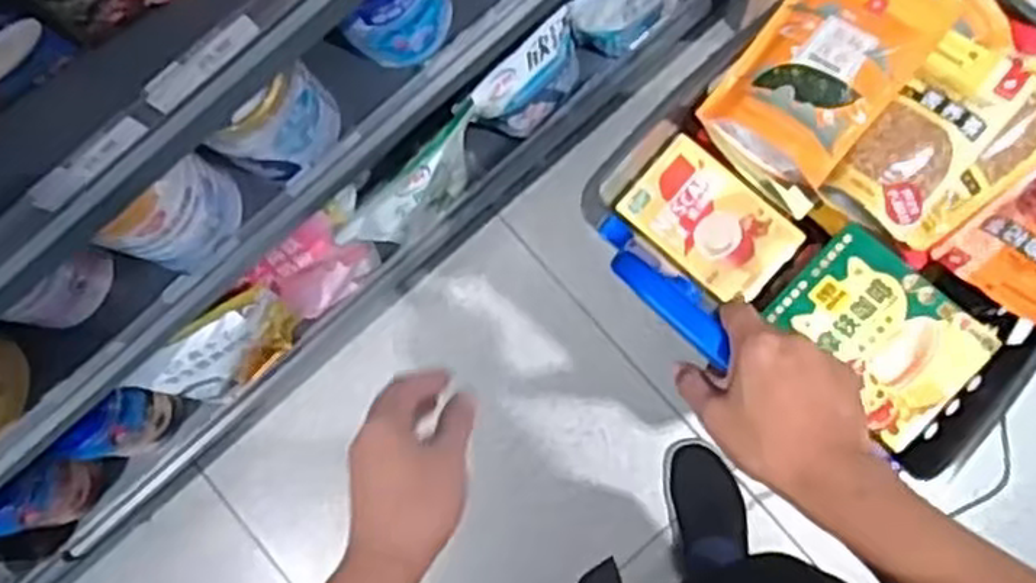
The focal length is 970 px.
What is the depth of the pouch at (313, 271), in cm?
124.2
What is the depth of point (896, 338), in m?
0.839
